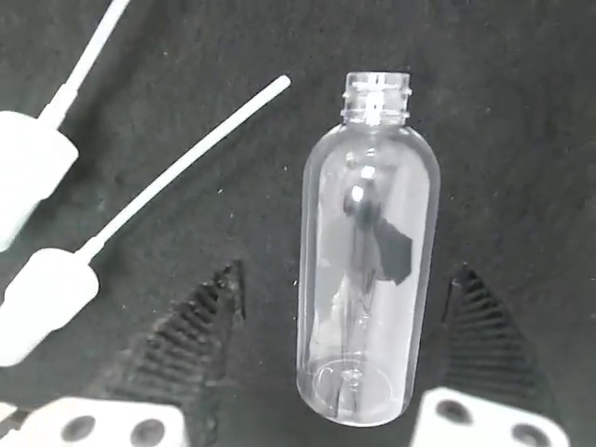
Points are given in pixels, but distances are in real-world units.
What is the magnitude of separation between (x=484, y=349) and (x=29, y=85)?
14.9 cm

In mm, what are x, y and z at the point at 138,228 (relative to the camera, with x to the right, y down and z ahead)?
(-55, 3, 150)

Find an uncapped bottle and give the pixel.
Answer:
(369,185)

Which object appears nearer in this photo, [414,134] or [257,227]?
[414,134]

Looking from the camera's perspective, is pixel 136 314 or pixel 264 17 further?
pixel 136 314

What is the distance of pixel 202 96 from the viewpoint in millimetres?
139

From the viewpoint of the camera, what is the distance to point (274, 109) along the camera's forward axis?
0.142 meters

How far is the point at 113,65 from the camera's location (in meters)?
0.134

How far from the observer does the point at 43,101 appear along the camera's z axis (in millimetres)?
136

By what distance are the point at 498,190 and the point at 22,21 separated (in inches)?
6.64

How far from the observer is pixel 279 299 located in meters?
0.162

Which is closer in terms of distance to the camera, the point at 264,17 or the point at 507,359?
the point at 507,359

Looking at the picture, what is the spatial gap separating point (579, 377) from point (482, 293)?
12.3 centimetres

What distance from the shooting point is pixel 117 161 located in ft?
0.469

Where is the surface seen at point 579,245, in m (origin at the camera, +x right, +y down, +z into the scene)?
(0.113, 0.010, 0.167)

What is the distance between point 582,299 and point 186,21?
184 mm

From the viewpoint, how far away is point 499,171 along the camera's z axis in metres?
0.156

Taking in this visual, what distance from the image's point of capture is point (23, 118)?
5.11 inches
